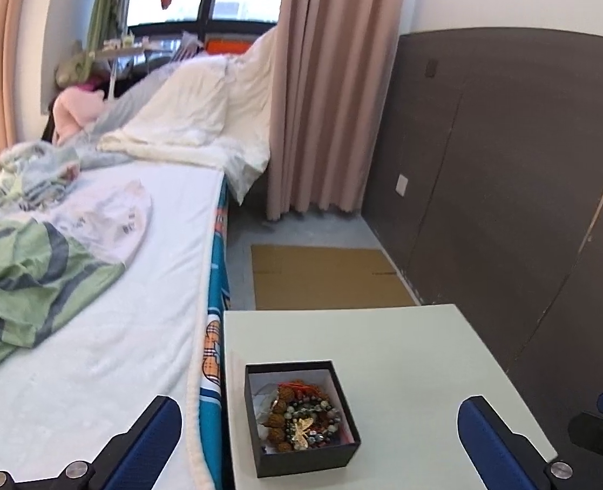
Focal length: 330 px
### From the camera's viewpoint, is the small black open box near x=302, y=421 closer in than the pale square table near x=413, y=358?
(A) No
(B) Yes
B

### Identify whichever of the bed near x=100, y=315 and point x=421, y=257 lies farther from the camera.
(A) point x=421, y=257
(B) the bed near x=100, y=315
A

### Which lies at the greater depth: point x=444, y=236 or the dark panelled wall near x=559, y=169?
(A) point x=444, y=236
(B) the dark panelled wall near x=559, y=169
A

